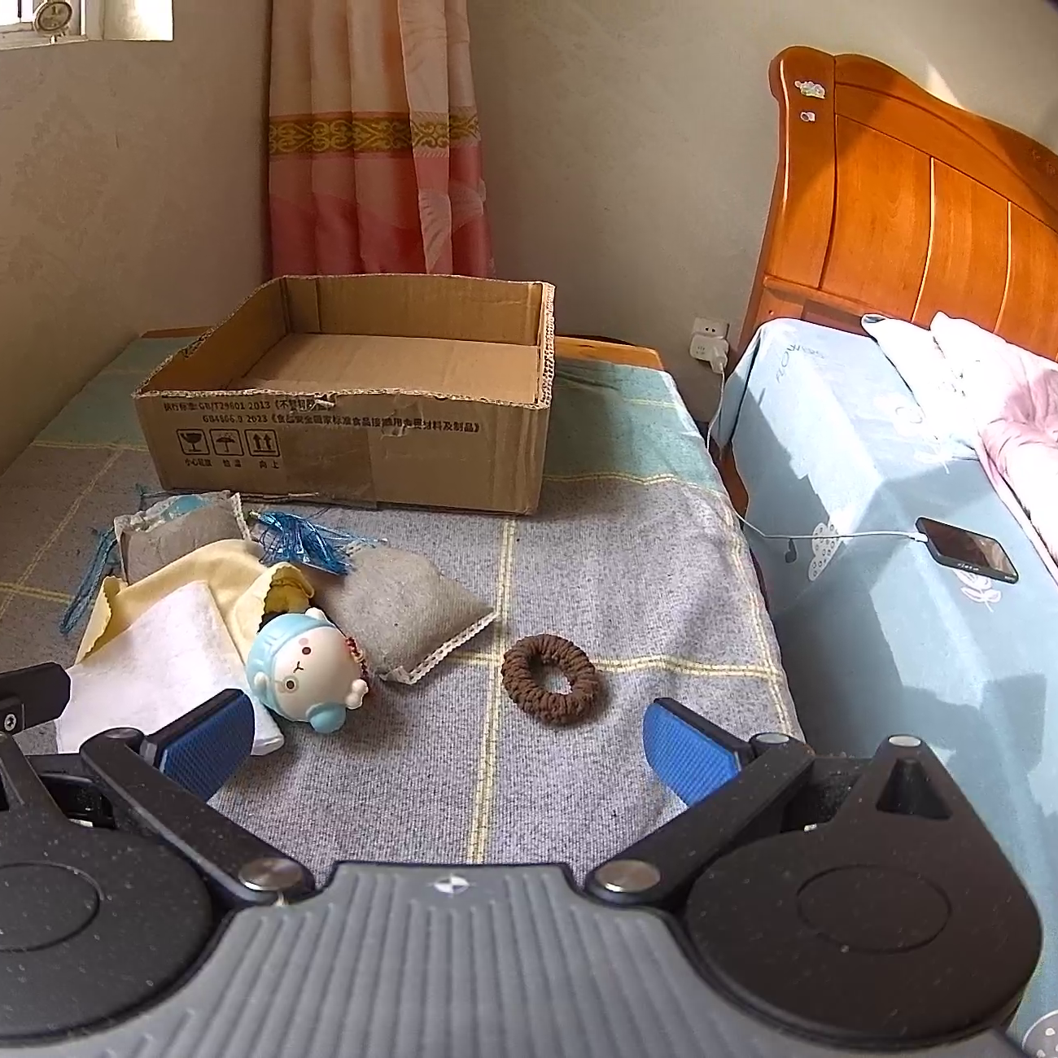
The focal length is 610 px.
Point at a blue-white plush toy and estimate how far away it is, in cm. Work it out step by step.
Position in the image: (301, 666)
Edge pixels: (262, 627), (347, 710)
Apparent size = sqrt((347 - 262)^2 + (710 - 627)^2) = 119 px
True size: about 5.0 cm
Distance from the camera = focal length * true size / apparent size = 610 * 5.0 / 119 = 25.6 cm
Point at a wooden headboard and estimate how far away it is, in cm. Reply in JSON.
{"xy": [907, 207], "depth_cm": 80.5}
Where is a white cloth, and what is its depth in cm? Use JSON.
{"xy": [175, 655], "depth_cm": 25.9}
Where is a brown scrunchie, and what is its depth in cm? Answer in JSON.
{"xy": [554, 652], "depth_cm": 27.7}
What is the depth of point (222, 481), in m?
0.365
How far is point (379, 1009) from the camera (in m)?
0.039
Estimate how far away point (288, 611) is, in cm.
28.4
